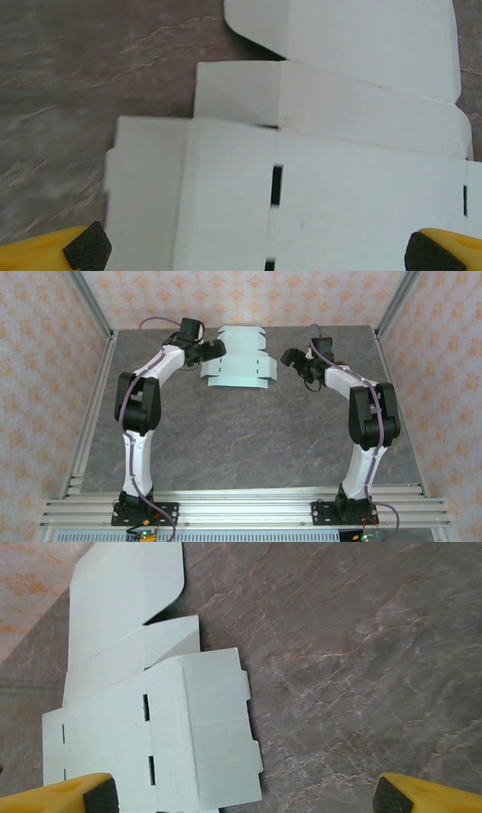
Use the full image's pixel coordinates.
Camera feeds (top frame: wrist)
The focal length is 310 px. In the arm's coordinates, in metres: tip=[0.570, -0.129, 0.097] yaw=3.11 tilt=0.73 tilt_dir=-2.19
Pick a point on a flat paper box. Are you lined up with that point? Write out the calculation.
Flat paper box: pixel (344, 197)
Spot straight below the gripper: (206, 219)
Error right in the image ≈ 0.077 m
Error up in the image ≈ 0.005 m
Image right, in the arm's axes = (cos(yaw), sin(yaw)) = (cos(3.11), sin(3.11)) = (-1.000, 0.032)
Image up, in the arm's axes = (-sin(yaw), cos(yaw)) = (-0.032, -1.000)
Move = error right × image right + error up × image up = 0.077 × (-1.000, 0.032) + 0.005 × (-0.032, -1.000) = (-0.077, -0.003) m
New position = tip + move = (0.570, -0.129) + (-0.077, -0.003) = (0.493, -0.132) m
Distance to move = √((-0.077)² + (-0.003)²) = 0.077 m
Lined up (within 0.02 m)? 0.077 ≥ 0.02, so no
